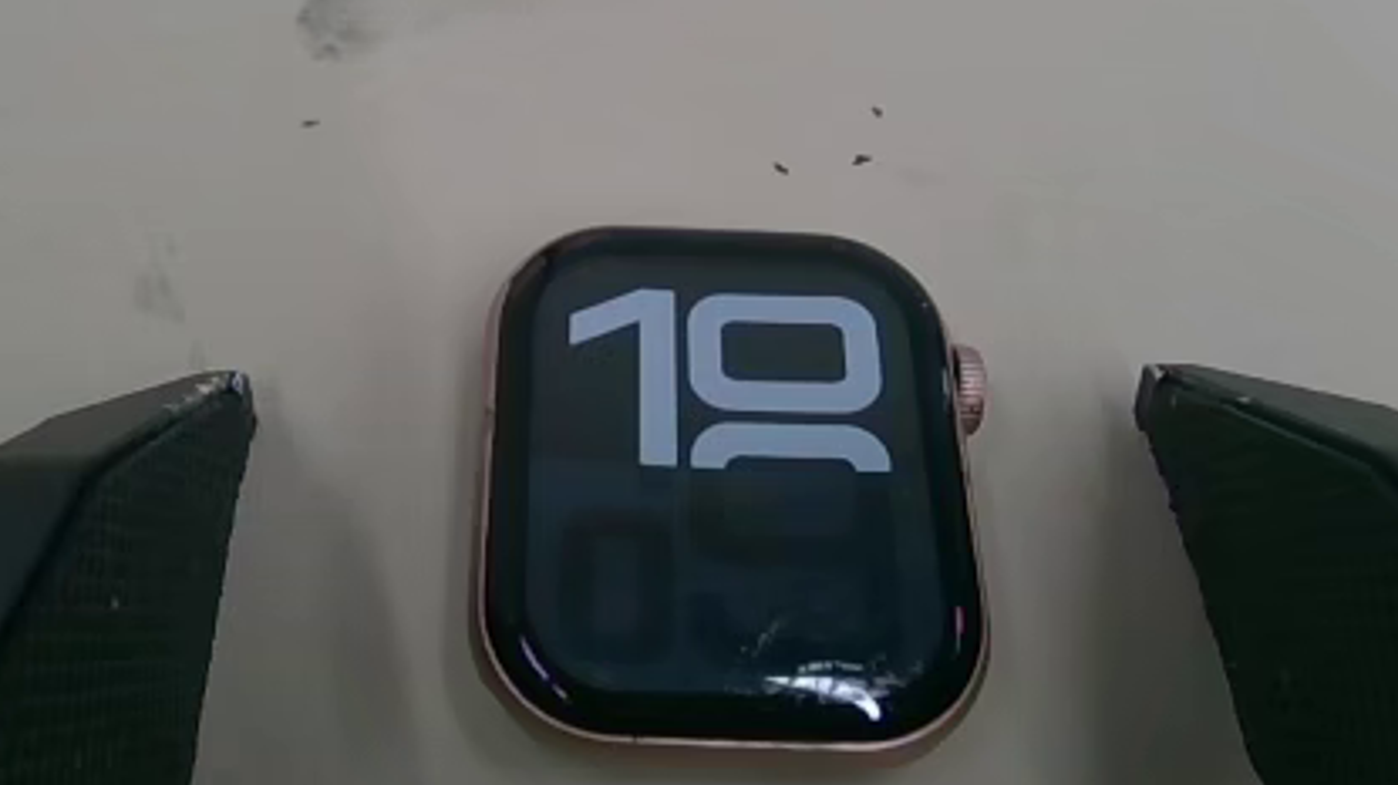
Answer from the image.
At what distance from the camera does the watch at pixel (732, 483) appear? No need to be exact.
10 cm.
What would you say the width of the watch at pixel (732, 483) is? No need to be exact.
Around 4 cm across.
